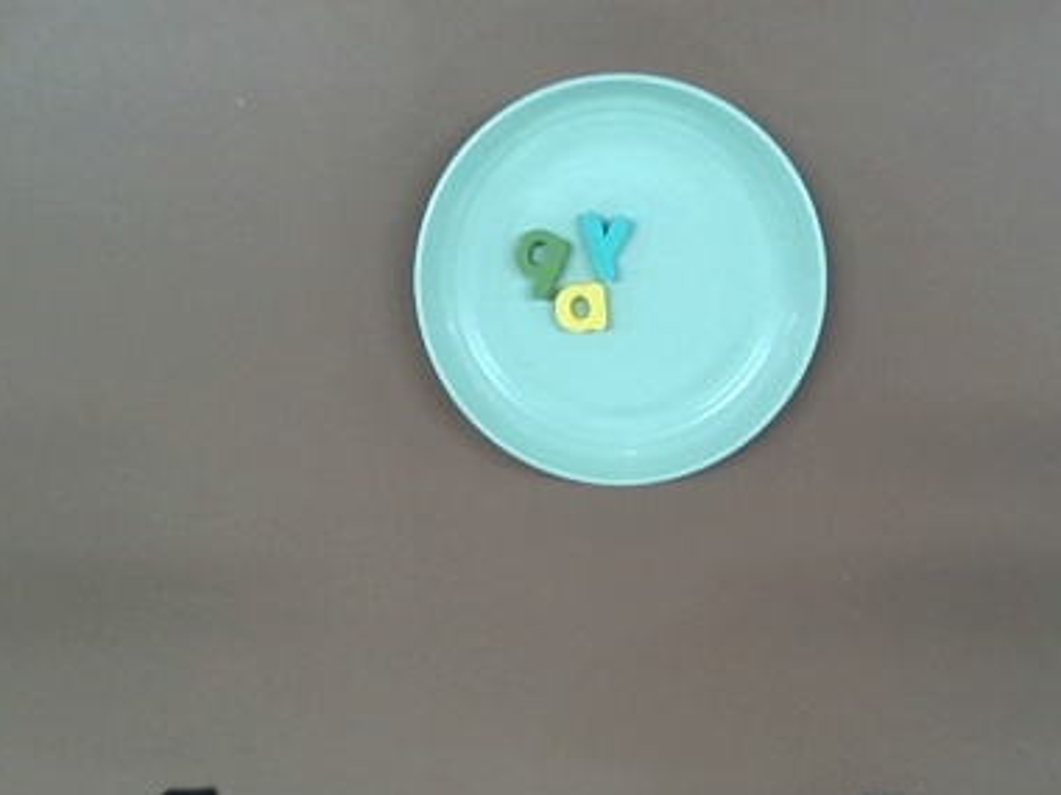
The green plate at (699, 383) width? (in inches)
7.9 inches.
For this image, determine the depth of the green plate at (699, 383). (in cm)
55.4 centimetres.
